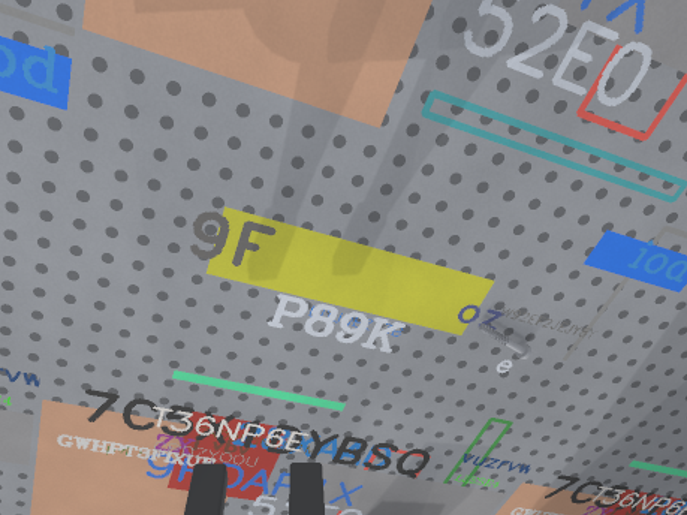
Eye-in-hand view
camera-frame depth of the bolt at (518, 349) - 18.5 cm
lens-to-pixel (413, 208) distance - 15.5 cm
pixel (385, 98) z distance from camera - 13.6 cm
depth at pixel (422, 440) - 21.0 cm
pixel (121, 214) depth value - 14.1 cm
